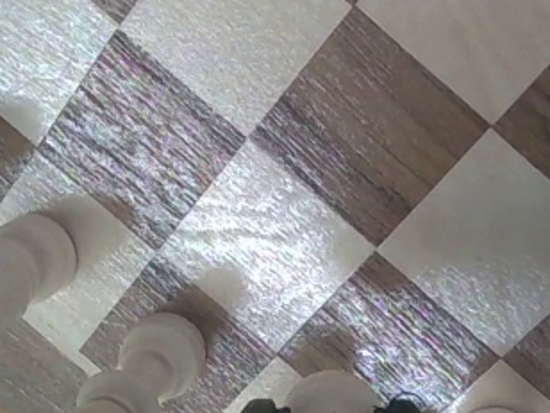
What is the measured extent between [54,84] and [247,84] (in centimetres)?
3.8

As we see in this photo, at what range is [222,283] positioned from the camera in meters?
0.137

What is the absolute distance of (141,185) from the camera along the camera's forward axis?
135 mm

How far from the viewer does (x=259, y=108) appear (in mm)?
125

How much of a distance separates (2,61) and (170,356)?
64mm

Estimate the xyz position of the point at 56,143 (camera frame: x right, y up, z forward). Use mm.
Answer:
(-42, 12, 137)

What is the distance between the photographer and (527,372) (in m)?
0.126

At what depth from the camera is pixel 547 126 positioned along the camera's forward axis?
0.113m

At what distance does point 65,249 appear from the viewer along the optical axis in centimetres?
14.0

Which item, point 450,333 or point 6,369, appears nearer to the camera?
point 450,333

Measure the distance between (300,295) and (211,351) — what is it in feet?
0.075

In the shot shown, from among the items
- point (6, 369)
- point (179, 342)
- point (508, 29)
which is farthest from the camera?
point (6, 369)

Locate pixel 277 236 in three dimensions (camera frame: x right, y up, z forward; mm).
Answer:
(1, -6, 131)

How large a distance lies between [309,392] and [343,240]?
0.033 metres

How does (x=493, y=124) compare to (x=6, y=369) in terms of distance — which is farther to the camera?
(x=6, y=369)

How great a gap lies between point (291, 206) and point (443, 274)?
30mm

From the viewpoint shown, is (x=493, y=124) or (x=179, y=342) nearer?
(x=493, y=124)

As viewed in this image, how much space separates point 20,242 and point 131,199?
0.070 feet

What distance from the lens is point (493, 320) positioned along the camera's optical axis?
12.5 centimetres

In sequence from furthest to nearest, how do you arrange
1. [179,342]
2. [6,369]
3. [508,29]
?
1. [6,369]
2. [179,342]
3. [508,29]

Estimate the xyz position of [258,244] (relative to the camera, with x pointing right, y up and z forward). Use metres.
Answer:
(-0.003, -0.007, 0.132)

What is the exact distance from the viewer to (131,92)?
0.130 m

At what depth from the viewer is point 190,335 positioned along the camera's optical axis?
5.43 inches
